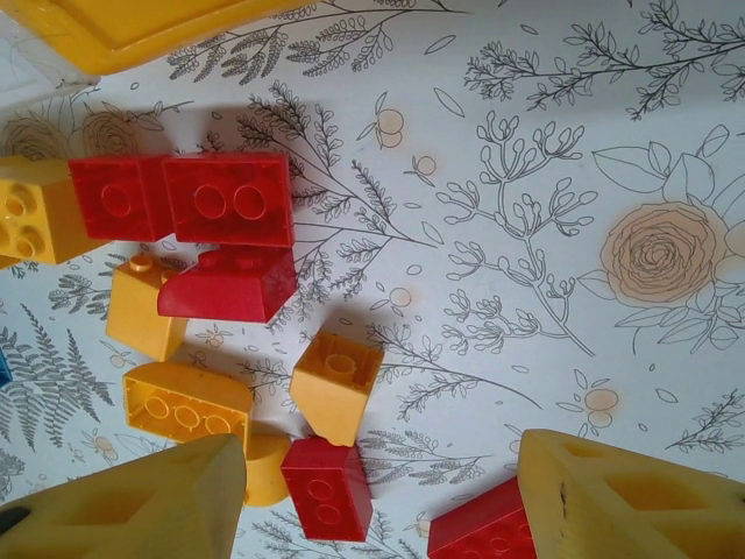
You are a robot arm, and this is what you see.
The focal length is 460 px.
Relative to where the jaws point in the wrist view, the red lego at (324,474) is 3.8 inches down.
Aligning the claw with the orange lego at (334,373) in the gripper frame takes 0.7 inches to the left and 1.5 inches down.
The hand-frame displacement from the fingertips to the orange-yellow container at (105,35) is 3.2 inches to the left, 3.2 inches up and 3.3 inches forward.
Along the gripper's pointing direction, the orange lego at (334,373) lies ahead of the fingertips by 3.1 inches.
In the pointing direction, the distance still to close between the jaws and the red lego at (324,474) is 3.2 inches.
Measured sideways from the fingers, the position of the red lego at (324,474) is 1.0 inches to the left.
